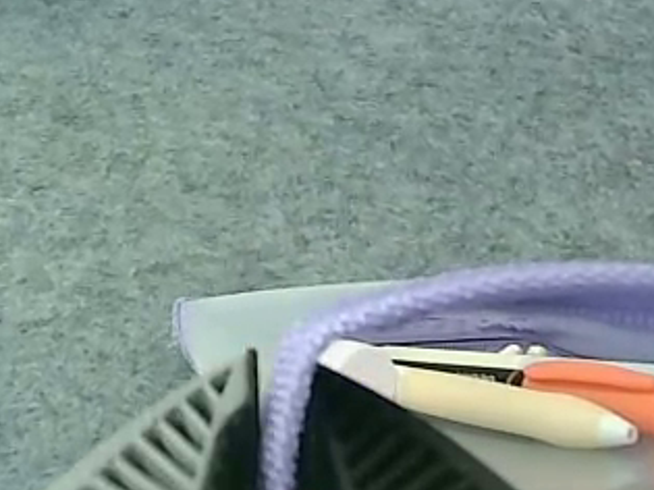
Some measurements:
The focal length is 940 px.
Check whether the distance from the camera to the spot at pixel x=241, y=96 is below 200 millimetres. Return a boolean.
False
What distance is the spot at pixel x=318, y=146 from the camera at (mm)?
377
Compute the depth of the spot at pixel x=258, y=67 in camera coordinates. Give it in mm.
402
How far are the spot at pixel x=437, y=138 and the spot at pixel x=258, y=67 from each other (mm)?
84
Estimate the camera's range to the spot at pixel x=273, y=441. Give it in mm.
125
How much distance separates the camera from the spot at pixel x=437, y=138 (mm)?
382
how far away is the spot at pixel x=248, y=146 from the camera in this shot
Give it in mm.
376
